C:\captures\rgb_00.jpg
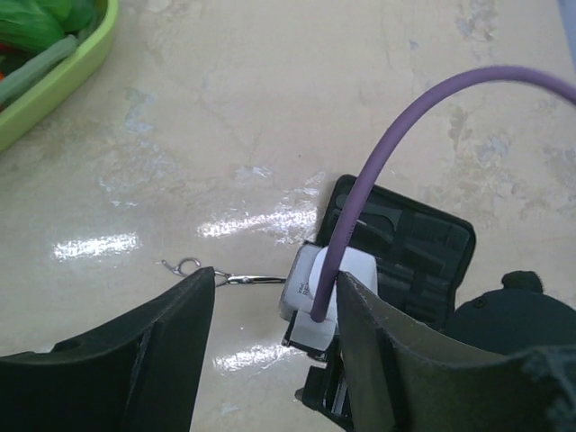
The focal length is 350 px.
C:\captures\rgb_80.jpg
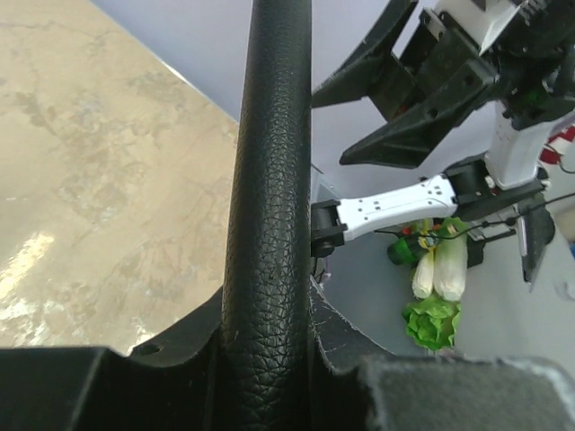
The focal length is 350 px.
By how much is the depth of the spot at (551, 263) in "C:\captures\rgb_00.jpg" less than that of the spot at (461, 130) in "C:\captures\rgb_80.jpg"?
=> 20.9 cm
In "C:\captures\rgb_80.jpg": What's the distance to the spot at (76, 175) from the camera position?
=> ~49.3 cm
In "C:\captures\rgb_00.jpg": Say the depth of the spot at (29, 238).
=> ~37.5 cm
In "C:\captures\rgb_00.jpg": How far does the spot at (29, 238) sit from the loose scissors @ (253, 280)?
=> ~24.9 cm
